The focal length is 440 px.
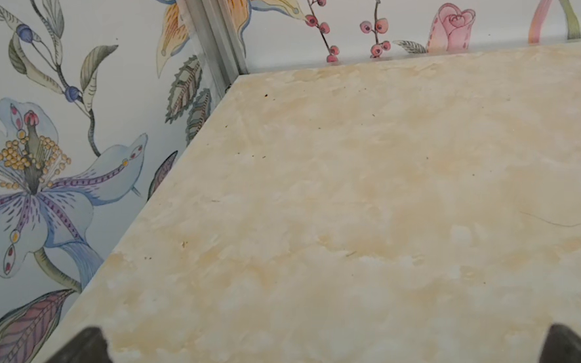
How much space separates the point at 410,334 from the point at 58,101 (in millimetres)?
310

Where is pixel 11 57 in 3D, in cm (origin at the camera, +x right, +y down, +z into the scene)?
(-20.3, -8.7, 33.1)

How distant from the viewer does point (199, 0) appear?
1.664 feet

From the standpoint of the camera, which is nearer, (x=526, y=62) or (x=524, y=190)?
(x=524, y=190)

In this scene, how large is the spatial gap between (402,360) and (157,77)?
359mm

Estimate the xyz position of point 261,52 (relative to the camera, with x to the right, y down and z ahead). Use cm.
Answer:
(-3.6, -15.8, 55.5)

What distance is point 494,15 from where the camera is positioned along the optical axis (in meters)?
0.44

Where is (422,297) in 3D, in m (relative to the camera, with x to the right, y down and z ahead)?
(0.074, 0.058, 0.252)

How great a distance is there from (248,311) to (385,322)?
0.08 meters

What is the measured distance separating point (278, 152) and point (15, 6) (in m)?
0.22

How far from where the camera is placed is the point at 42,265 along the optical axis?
1.211ft

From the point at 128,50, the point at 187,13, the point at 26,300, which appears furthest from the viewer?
the point at 187,13

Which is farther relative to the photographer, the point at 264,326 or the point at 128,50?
the point at 128,50

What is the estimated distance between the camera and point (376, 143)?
359 mm

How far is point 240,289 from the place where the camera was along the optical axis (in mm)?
291

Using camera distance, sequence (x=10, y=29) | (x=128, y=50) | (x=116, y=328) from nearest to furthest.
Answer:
(x=116, y=328) → (x=10, y=29) → (x=128, y=50)

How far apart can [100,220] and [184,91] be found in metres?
0.17

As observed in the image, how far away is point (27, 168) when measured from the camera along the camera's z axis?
0.35 metres

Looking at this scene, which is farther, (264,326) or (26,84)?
(26,84)

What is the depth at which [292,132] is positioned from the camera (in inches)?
15.87

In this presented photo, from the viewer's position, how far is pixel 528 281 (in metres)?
0.24

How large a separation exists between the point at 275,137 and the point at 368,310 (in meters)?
0.19

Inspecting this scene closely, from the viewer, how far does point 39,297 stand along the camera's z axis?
1.208 feet
